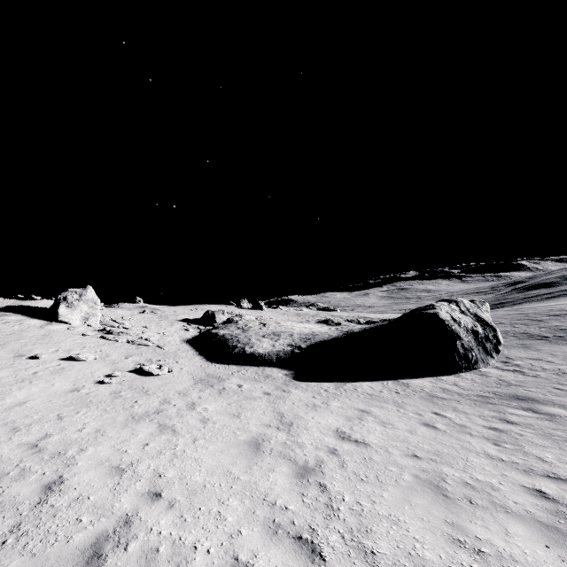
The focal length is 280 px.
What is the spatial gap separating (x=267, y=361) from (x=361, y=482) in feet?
45.8

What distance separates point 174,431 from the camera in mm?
8047

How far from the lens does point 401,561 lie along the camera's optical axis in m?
3.87

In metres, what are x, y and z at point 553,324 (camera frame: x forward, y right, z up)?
(31.84, 30.30, -4.63)

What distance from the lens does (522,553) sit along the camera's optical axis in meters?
4.04

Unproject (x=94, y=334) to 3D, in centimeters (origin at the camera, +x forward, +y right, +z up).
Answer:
(2056, -1372, -369)

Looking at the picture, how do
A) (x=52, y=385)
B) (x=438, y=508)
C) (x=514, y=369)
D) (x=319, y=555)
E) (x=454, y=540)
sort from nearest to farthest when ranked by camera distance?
1. (x=319, y=555)
2. (x=454, y=540)
3. (x=438, y=508)
4. (x=52, y=385)
5. (x=514, y=369)

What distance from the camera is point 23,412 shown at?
8750mm

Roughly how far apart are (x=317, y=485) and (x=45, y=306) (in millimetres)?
29475

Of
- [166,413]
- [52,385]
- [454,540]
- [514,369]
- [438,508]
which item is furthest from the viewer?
[514,369]

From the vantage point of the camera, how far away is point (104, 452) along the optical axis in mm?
6629

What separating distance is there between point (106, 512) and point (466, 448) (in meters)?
8.39

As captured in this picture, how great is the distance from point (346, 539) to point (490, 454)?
5351mm

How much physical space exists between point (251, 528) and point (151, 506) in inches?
70.2

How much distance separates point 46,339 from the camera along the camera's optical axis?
1734 cm

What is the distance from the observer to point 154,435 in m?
7.69

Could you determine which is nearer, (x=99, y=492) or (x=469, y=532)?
(x=469, y=532)

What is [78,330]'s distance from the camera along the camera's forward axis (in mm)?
20672

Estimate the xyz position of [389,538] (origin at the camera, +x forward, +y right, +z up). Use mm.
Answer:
(4285, 1600, -3850)

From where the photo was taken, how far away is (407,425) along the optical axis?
9352mm

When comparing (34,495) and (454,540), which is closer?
(454,540)

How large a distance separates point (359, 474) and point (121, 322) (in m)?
23.9

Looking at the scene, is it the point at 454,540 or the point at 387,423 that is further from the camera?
the point at 387,423
